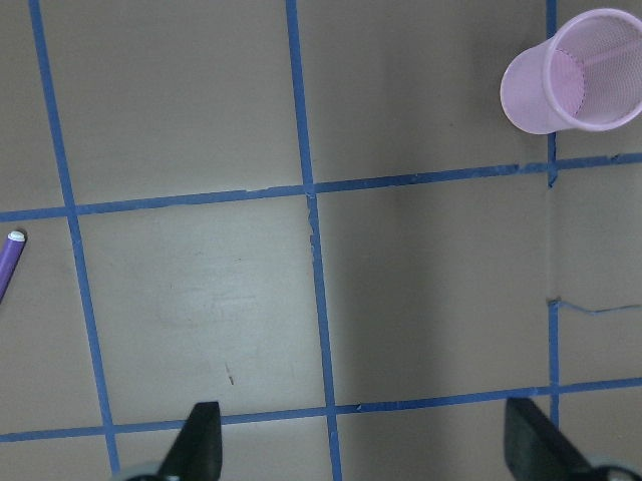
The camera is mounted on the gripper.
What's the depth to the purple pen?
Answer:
0.464 metres
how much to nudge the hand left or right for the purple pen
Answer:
0.324 metres to the left
